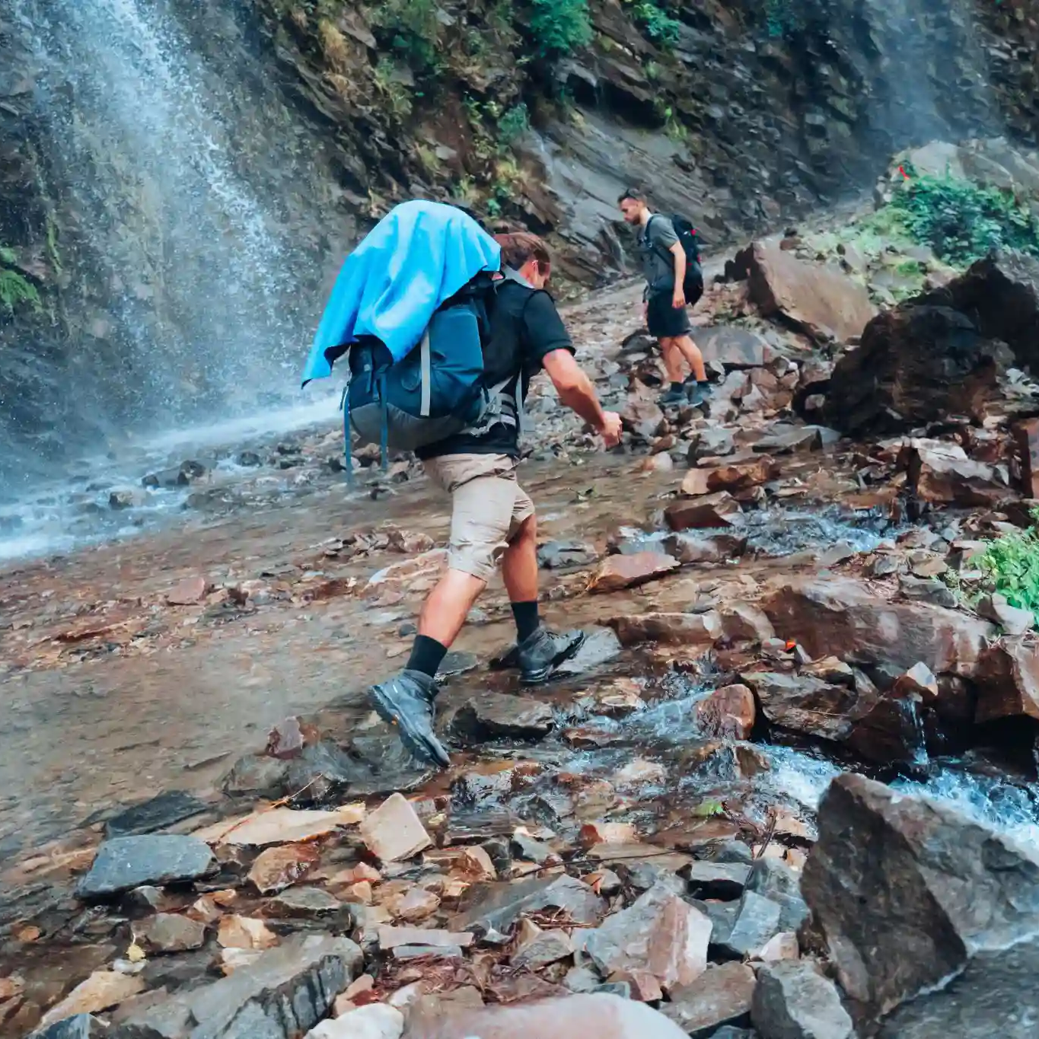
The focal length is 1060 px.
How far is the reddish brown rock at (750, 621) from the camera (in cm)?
395.3
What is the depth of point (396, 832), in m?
2.842
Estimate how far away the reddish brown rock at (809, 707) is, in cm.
336.9
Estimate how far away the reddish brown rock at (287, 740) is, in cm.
360.9
